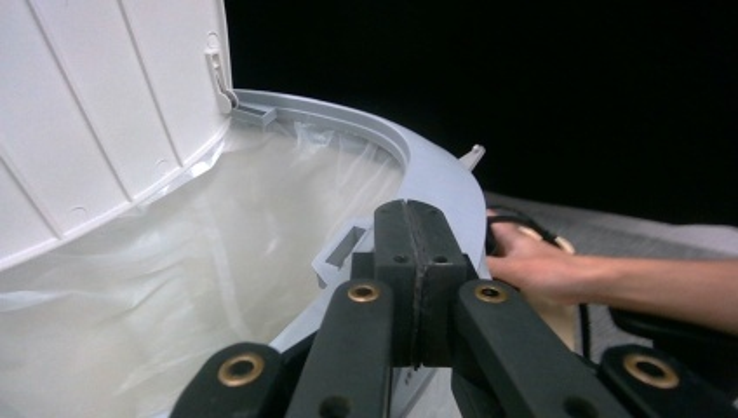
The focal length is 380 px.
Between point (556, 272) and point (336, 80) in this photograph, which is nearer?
point (556, 272)

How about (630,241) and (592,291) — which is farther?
(630,241)

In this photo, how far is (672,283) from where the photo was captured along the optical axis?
33.2cm

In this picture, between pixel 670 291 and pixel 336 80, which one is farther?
pixel 336 80

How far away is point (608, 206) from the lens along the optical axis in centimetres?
121.3

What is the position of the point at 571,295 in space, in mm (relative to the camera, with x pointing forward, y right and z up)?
(354, 190, -81)

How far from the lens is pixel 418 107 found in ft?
3.840

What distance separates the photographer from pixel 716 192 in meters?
1.093

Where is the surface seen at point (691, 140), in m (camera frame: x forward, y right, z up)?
(1.024, 0.882, 0.189)

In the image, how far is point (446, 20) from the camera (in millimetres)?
1005

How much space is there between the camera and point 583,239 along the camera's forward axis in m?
1.310

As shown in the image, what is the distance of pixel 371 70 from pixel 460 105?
287 millimetres

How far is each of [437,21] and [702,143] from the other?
794mm

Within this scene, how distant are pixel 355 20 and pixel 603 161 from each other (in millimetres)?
836

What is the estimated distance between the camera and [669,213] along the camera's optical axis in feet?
3.847

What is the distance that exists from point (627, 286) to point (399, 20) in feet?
3.028

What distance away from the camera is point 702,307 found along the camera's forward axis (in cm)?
32.5
